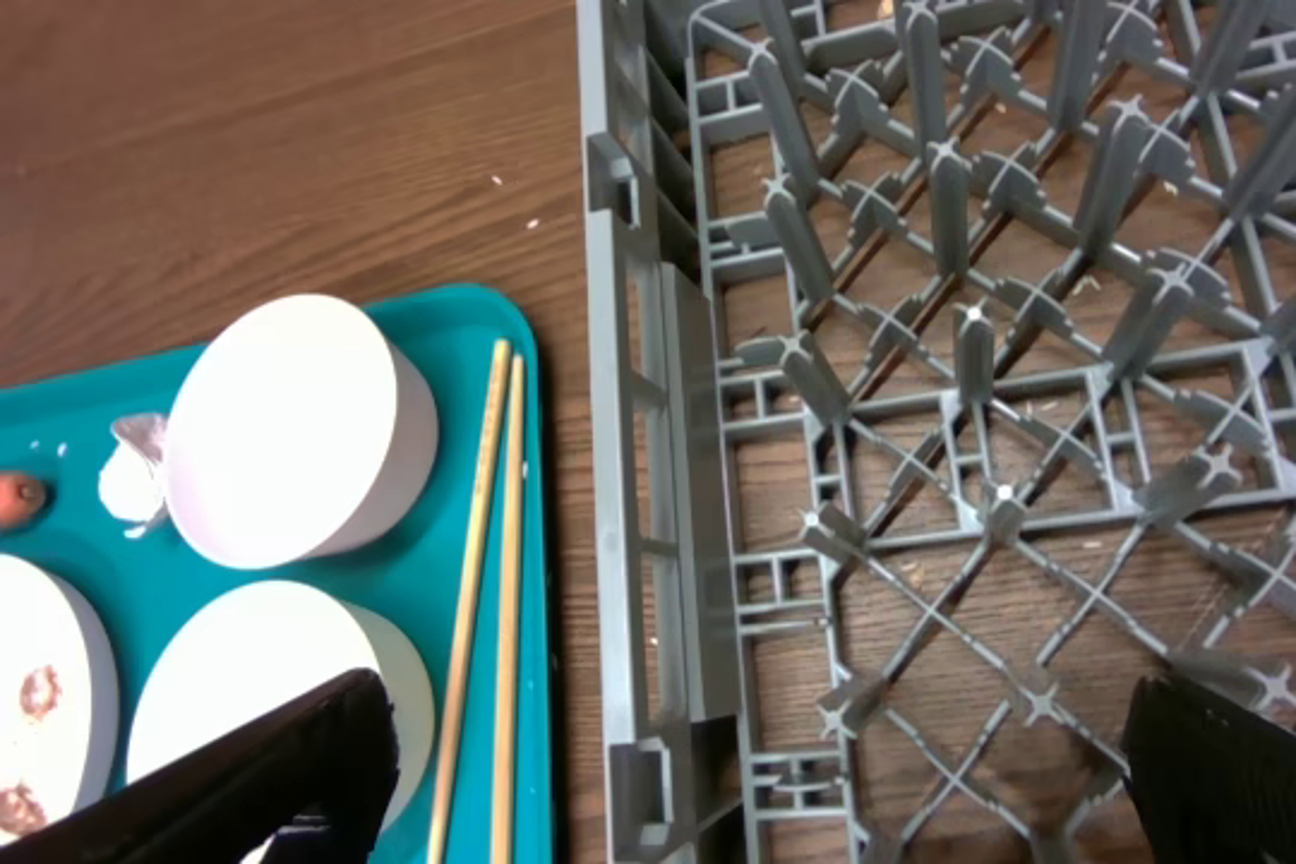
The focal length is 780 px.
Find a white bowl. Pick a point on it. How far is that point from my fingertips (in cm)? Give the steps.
Where the fingertips would meet: pixel (759, 714), depth: about 9.5 cm
White bowl: pixel (301, 428), depth: about 36.3 cm
Forward = object depth - fingertip depth = 36.3 - 9.5 = 26.8 cm
Right of the fingertips: about -21.5 cm
Down from the fingertips: about -3.5 cm
Distance = sqrt(forward^2 + right^2 + down^2) = sqrt(26.8^2 + (-21.5)^2 + (-3.5)^2) = 34.5 cm
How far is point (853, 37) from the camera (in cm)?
33.6
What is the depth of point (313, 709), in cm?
8.0
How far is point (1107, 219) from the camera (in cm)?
26.6
